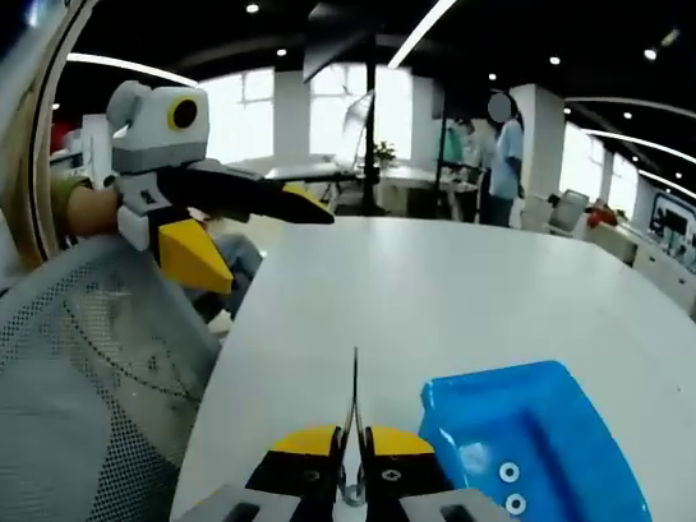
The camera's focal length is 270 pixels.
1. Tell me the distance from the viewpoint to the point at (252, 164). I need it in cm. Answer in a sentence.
It's about 397.7 centimeters away.
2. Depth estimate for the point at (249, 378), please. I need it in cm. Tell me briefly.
Roughly 20.3 centimeters.
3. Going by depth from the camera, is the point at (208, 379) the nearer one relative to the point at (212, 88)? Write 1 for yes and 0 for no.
1
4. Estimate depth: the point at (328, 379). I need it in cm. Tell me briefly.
About 20.8 centimeters from the camera.
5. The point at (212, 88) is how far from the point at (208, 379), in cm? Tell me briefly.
~486.2 centimeters
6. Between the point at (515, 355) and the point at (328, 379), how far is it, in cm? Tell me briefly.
Just about 19.5 centimeters.
